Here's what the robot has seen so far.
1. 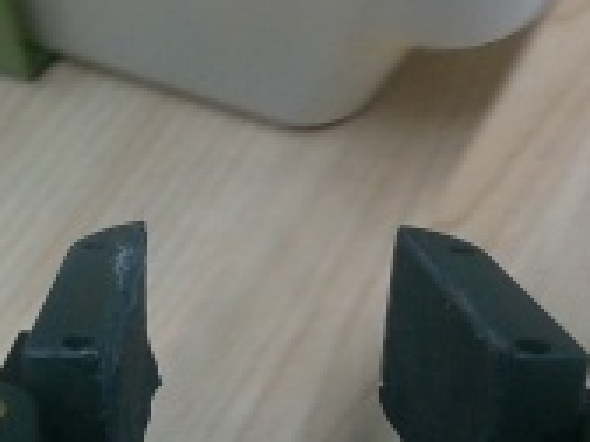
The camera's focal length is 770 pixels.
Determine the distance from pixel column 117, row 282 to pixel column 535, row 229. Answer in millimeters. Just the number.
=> 91
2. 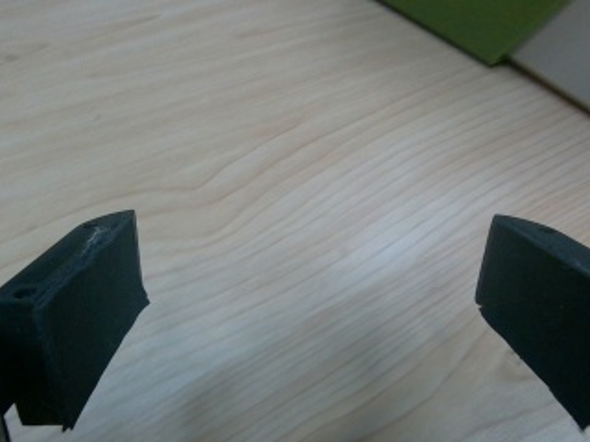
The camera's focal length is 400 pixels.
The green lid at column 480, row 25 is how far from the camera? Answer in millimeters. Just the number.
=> 215
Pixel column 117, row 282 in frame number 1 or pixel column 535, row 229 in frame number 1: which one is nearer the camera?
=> pixel column 117, row 282 in frame number 1
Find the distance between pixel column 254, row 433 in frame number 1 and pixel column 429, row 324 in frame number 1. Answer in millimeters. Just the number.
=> 58
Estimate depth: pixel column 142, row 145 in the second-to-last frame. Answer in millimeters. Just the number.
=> 185
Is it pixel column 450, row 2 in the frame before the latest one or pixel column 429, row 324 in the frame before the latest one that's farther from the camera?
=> pixel column 450, row 2 in the frame before the latest one
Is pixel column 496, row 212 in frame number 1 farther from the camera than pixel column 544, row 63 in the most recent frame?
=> no
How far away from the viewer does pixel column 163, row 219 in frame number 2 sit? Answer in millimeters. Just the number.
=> 156
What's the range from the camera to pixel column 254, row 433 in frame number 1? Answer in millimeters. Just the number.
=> 137
